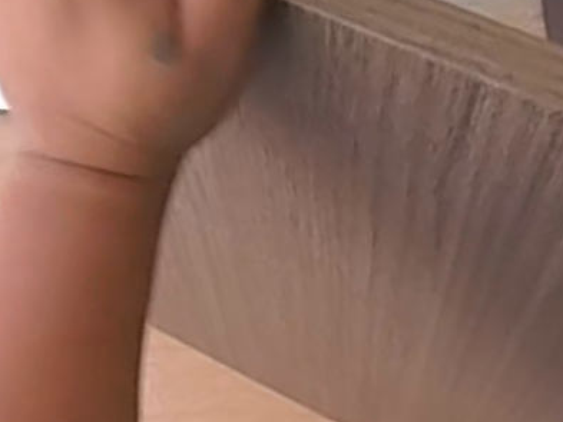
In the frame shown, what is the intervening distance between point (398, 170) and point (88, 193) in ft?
0.37

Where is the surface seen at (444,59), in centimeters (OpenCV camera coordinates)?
(4.7, -4.4, 27.2)

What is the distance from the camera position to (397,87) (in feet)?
0.97

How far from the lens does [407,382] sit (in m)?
0.59

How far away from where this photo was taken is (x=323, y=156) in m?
0.37

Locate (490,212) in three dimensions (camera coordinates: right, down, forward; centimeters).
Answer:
(7.4, 0.0, 33.9)

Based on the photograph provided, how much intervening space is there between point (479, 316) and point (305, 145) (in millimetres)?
124

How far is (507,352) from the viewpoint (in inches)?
17.89

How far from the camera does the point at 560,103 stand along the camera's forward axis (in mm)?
263

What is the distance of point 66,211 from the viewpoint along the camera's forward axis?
29.3 cm

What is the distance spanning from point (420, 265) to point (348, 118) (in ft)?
0.36

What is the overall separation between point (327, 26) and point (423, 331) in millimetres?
234

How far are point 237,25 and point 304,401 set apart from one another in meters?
0.52

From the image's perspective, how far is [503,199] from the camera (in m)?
0.33

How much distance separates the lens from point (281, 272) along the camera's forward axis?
1.683 feet

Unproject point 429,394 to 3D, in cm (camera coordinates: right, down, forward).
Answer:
(8.8, 10.8, 58.1)

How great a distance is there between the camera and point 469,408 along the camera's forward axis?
1.850ft

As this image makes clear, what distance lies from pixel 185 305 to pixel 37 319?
50.2cm
